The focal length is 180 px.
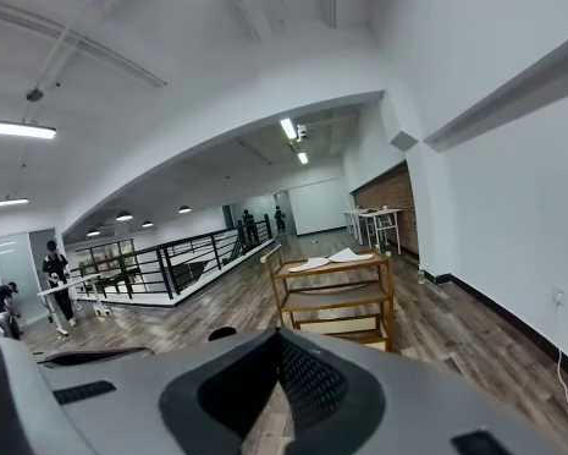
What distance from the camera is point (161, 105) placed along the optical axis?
7.217 ft

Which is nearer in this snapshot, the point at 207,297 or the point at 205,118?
the point at 205,118

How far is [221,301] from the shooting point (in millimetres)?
2482

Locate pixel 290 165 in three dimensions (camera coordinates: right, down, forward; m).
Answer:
(0.188, -1.876, 5.498)

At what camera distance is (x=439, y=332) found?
0.990 meters

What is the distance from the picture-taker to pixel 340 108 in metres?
3.483

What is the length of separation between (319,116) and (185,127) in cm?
290.5

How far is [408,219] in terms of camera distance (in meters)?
2.581

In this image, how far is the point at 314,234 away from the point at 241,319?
4.064m

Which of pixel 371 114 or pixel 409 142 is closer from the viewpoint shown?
pixel 409 142

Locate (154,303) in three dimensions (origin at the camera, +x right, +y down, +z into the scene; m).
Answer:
(-2.158, 1.248, 2.542)

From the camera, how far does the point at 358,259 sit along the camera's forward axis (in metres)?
1.054

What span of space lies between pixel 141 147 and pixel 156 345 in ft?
9.275

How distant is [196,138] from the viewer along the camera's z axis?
2142mm

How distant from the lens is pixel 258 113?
1.938 metres

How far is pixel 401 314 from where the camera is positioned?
1.344m

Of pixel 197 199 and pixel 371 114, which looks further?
pixel 197 199

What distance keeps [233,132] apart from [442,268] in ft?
9.271

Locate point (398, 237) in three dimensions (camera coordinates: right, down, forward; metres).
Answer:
(1.952, 0.156, 2.864)

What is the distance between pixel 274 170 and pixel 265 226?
1762 millimetres

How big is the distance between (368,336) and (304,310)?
1.899 ft

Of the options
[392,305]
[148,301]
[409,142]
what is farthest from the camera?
[148,301]

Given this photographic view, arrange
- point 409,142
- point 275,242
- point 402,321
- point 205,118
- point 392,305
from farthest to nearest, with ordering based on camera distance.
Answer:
point 275,242
point 205,118
point 409,142
point 402,321
point 392,305
